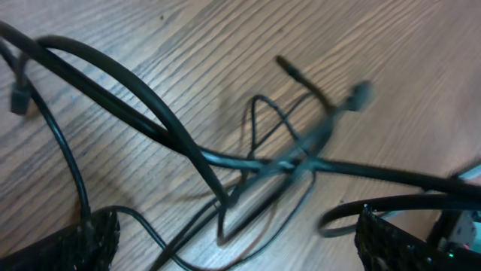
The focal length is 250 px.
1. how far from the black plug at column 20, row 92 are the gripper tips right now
18.1 centimeters
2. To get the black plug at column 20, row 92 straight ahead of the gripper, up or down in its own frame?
up
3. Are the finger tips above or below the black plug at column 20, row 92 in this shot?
below
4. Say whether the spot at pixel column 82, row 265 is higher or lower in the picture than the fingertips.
lower
